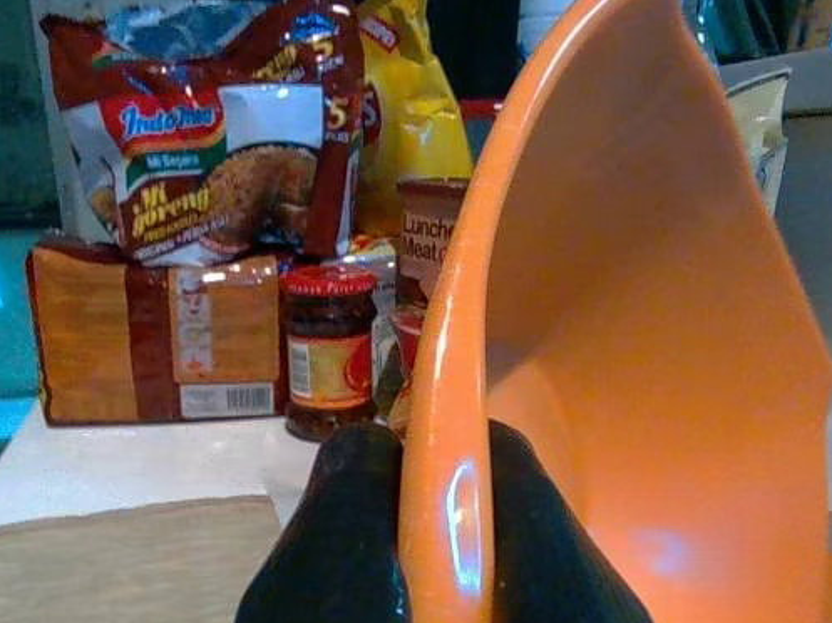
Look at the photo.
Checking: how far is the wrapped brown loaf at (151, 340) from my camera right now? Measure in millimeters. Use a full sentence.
The camera is separated from the wrapped brown loaf at (151, 340) by 446 mm.

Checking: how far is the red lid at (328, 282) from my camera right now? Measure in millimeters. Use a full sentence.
The camera is separated from the red lid at (328, 282) by 420 mm.

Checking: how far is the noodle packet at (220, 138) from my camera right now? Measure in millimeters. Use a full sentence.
The camera is separated from the noodle packet at (220, 138) by 416 mm.

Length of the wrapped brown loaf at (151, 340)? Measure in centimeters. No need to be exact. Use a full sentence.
The longest side of the wrapped brown loaf at (151, 340) is approximately 16 cm.

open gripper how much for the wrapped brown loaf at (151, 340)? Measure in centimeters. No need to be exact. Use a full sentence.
Edge to edge, the wrapped brown loaf at (151, 340) spans 11 cm.

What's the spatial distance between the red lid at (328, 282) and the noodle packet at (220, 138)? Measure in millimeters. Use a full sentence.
The noodle packet at (220, 138) lies at a distance from the red lid at (328, 282) of about 110 mm.

